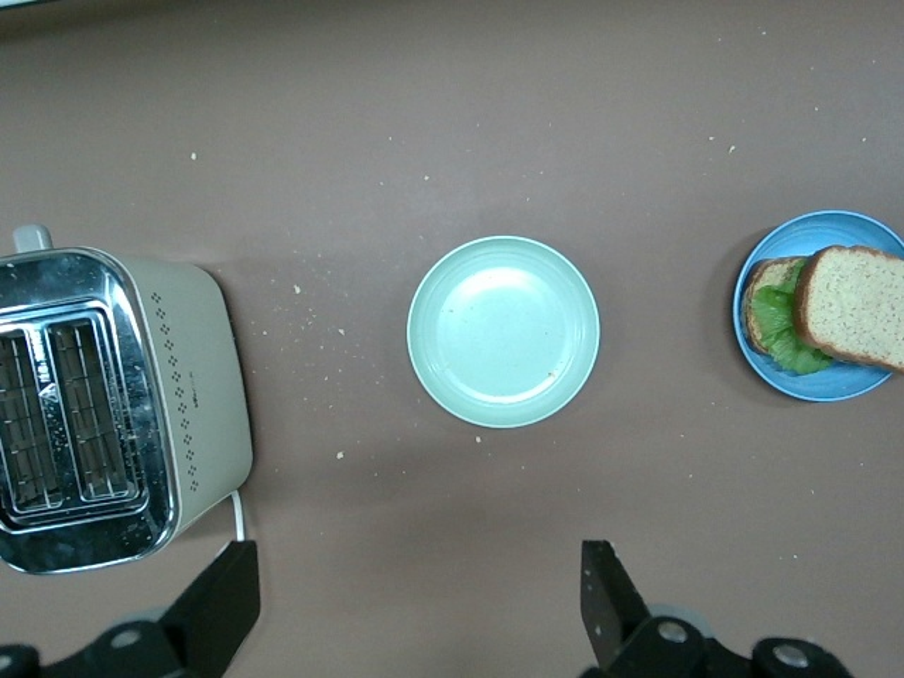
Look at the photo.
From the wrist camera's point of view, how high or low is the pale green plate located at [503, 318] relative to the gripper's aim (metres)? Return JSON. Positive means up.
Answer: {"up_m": 0.054}
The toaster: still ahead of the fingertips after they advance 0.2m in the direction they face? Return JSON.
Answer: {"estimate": true}
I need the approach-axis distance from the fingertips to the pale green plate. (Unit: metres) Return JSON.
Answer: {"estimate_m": 0.421}
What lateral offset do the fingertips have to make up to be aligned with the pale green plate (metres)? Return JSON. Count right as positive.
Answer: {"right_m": 0.059}
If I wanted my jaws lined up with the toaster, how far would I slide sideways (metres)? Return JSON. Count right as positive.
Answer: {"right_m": -0.238}
